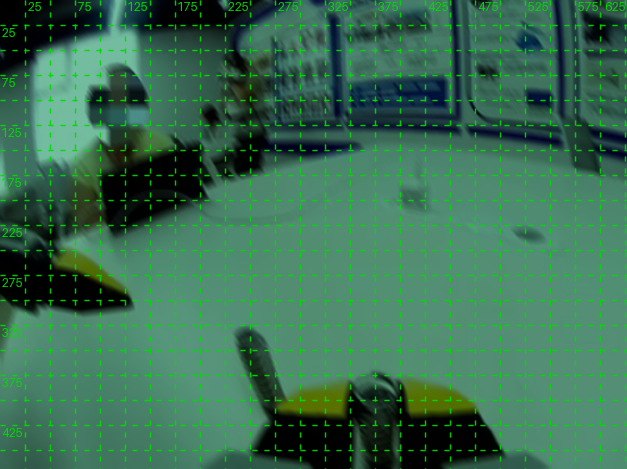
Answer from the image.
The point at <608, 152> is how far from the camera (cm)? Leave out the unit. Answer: 118.2
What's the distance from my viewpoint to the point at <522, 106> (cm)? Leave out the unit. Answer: 155.5
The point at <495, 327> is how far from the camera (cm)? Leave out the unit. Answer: 19.2
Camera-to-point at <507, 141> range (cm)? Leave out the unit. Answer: 174.1
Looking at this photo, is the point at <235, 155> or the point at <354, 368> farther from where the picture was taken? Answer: point at <235, 155>
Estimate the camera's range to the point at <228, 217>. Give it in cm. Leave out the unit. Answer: 50.7
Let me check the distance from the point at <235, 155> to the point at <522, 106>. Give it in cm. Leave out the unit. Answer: 209.0
